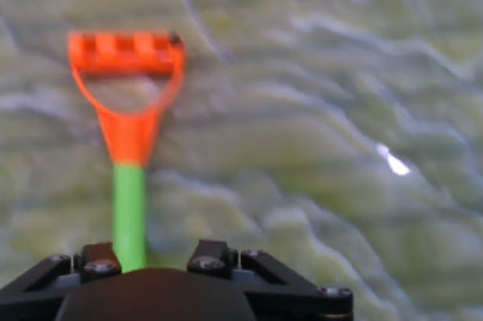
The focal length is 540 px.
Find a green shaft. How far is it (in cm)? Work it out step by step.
Location: (130, 173)
Edges: (114, 217), (144, 217)
Size in pixels = 144 - 114 = 30 px
Actual size: about 2.0 cm
Depth = focal length * actual size / size in pixels = 540 * 2.0 / 30 = 36.0 cm
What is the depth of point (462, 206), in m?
0.366
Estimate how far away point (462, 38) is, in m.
0.373
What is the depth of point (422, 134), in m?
0.370
